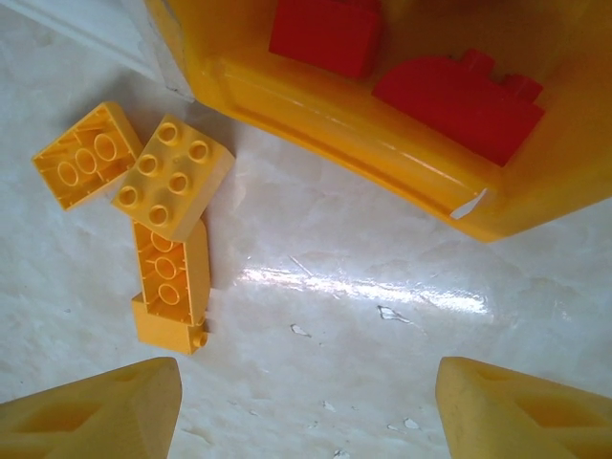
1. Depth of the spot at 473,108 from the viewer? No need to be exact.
Depth: 11 cm.
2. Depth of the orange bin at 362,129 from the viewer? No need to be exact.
Depth: 12 cm.
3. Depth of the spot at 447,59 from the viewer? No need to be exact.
Depth: 11 cm.
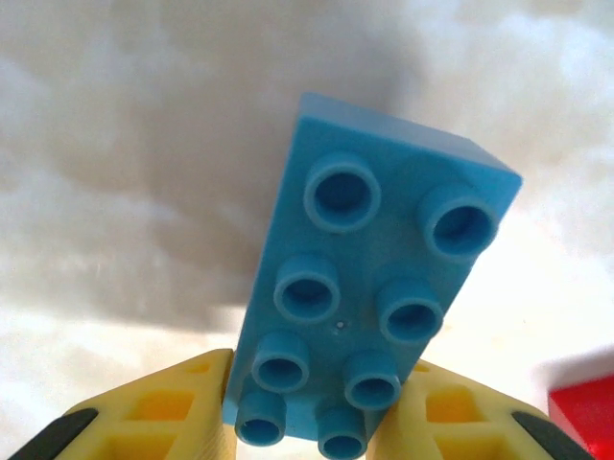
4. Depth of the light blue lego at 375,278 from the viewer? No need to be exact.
Depth: 6 cm.
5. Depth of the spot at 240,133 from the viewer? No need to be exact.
Depth: 8 cm.
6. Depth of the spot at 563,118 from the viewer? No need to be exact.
Depth: 8 cm.
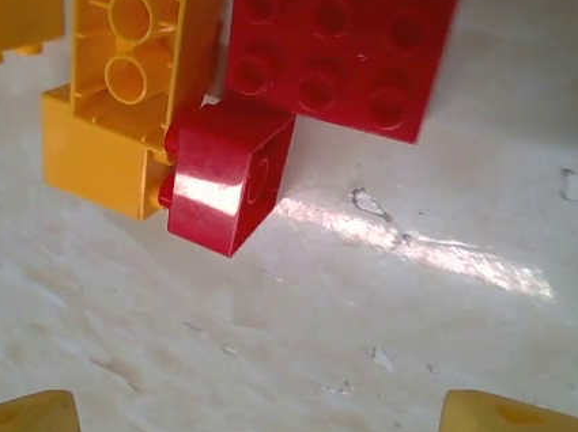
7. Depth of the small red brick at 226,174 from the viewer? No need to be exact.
Depth: 13 cm.
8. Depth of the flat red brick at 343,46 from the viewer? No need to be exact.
Depth: 12 cm.
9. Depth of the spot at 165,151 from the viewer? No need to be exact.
Depth: 14 cm.
